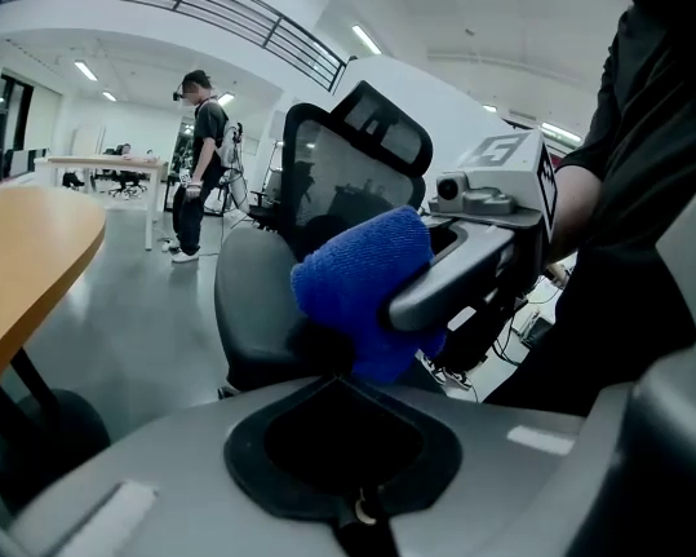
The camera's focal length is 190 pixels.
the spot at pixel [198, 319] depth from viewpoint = 38 inches
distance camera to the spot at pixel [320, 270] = 4 inches
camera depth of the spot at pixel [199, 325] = 37 inches
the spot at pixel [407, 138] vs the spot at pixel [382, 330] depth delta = 16 inches
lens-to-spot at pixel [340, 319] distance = 4 inches
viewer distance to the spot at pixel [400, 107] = 87 inches
